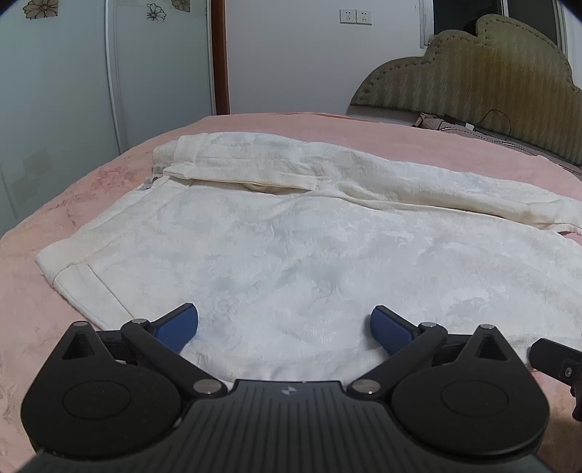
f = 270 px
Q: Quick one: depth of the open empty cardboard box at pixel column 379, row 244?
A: Not visible
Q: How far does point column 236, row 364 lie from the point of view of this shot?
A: 0.128 metres
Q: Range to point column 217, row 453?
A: 0.040 metres
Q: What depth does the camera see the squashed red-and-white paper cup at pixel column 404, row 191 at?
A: Not found
